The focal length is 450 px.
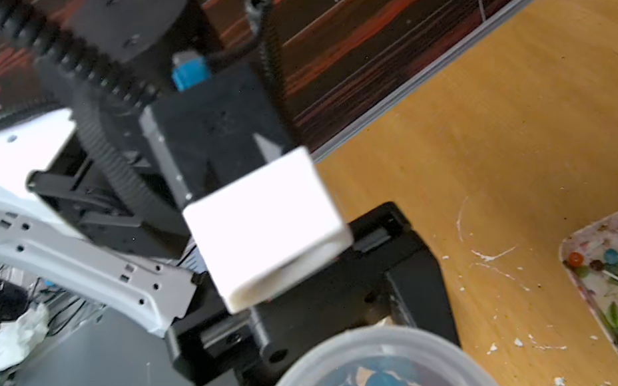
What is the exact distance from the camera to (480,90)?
2.151 feet

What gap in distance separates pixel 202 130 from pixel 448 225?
495 mm

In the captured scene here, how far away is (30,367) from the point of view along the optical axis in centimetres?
81.9

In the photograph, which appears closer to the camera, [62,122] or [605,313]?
[62,122]

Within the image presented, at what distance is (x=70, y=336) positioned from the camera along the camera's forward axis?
0.810 m

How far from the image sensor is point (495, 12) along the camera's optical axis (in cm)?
78.8

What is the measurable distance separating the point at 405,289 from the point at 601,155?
469mm

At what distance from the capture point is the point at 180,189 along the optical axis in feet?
0.336

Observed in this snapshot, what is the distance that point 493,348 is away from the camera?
443 millimetres

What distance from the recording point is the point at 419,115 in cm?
69.1

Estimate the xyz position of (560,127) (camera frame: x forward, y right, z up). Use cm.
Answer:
(54.9, 32.6, 7.9)

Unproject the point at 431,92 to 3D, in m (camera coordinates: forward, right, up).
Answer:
(0.710, 0.201, 0.151)

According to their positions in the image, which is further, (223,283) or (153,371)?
(153,371)

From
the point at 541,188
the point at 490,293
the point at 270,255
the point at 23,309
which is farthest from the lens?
the point at 23,309

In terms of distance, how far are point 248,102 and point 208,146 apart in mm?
14

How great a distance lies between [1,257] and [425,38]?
2.183 ft

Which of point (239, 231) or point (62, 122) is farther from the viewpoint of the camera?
point (62, 122)

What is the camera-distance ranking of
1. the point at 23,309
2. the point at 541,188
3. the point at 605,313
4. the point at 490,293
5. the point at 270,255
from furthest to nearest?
the point at 23,309
the point at 541,188
the point at 490,293
the point at 605,313
the point at 270,255

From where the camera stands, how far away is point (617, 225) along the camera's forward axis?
44.0 cm

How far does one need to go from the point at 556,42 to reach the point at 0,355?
1.029 m

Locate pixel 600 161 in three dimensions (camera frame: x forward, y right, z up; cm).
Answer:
(49.6, 34.5, 3.5)

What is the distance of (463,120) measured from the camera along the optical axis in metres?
0.641

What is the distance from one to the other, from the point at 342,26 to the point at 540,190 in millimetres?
386
